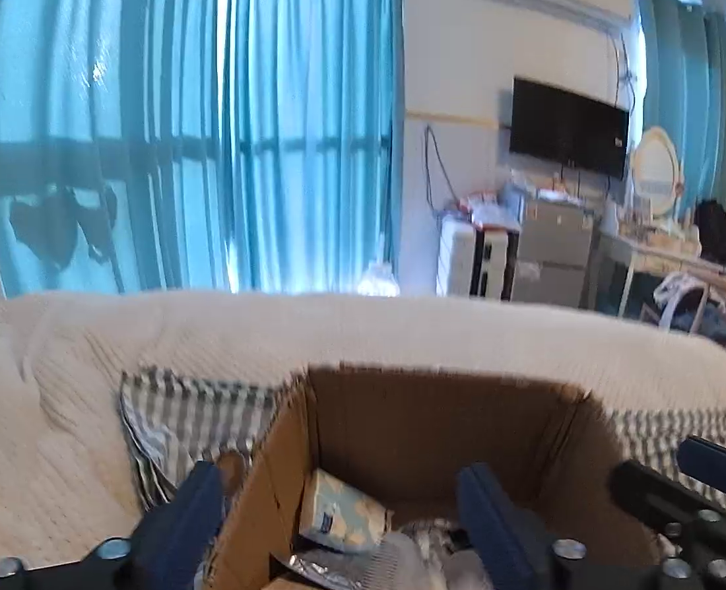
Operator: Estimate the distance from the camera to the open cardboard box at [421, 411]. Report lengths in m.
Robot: 0.28 metres
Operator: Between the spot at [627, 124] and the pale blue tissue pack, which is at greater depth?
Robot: The spot at [627, 124]
